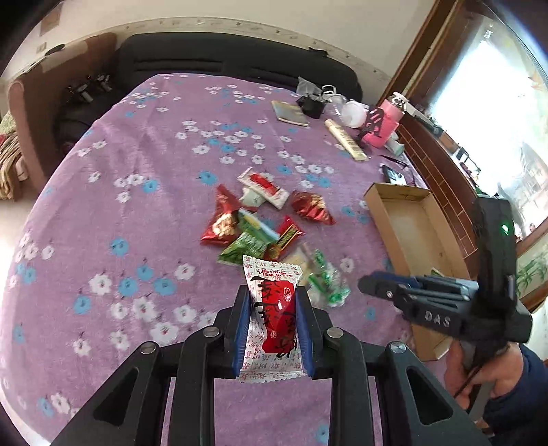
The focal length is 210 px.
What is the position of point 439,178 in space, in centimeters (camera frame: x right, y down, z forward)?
(92.1, -31.6, 83.9)

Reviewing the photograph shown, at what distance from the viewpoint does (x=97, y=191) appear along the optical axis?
211mm

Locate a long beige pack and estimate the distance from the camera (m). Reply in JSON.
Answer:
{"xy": [346, 142], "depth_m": 0.449}

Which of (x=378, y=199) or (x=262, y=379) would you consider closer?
(x=262, y=379)

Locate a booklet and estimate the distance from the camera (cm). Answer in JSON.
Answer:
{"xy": [289, 111], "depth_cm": 47.1}

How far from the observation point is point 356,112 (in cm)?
49.7

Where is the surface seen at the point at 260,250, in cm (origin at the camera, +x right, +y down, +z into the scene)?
(-1.0, 1.3, 20.8)

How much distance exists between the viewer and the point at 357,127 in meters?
0.542

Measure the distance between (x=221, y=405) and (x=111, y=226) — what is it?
0.745 feet

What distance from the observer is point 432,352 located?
0.197 m

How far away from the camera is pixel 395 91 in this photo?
116.6cm

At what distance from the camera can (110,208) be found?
20.8 cm

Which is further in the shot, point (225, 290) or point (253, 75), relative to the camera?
point (253, 75)

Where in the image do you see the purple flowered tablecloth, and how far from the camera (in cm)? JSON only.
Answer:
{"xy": [137, 206], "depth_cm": 22.4}

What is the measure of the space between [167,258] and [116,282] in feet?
0.213

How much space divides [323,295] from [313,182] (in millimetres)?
197

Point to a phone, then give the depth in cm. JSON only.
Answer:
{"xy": [394, 175], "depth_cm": 44.4}

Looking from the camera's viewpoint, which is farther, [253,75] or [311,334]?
[253,75]

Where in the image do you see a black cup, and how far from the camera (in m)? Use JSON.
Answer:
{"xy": [310, 106], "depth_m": 0.486}

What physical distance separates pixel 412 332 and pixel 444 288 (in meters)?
0.131

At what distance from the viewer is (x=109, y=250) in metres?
0.184

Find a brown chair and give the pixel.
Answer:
(30, 113)

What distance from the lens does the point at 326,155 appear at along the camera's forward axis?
1.328 feet
